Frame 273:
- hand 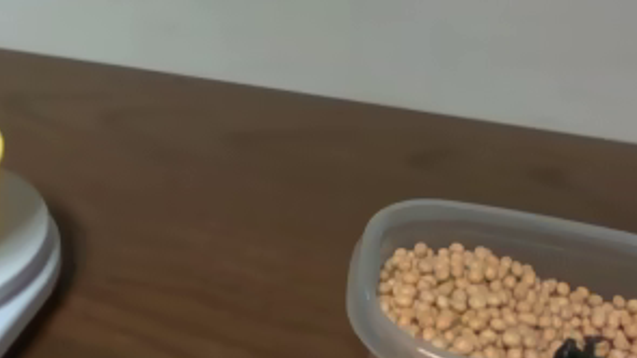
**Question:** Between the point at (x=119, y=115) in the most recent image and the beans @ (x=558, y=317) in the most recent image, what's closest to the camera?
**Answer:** beans @ (x=558, y=317) in the most recent image

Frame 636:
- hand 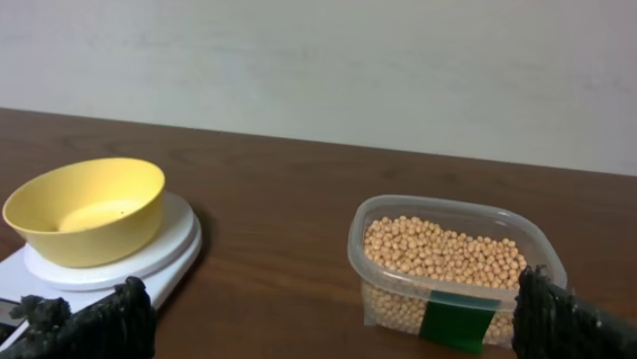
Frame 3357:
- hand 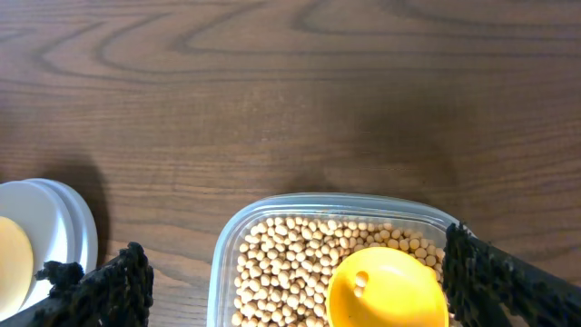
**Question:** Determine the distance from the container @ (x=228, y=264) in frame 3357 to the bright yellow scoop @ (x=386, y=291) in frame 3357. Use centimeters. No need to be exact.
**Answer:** 10

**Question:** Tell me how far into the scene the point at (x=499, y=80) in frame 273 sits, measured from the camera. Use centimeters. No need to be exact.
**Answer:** 59

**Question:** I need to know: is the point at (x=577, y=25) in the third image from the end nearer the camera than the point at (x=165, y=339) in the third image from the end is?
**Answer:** No.

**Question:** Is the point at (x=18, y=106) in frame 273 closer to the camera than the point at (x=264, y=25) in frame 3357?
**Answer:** No.

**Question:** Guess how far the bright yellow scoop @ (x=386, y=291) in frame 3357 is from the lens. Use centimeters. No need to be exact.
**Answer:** 18

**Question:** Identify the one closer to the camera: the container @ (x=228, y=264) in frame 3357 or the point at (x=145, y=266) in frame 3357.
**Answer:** point at (x=145, y=266) in frame 3357

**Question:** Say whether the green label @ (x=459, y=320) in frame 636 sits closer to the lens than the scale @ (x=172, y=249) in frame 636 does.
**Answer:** Yes.

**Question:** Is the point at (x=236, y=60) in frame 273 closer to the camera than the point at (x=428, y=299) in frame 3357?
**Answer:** No.

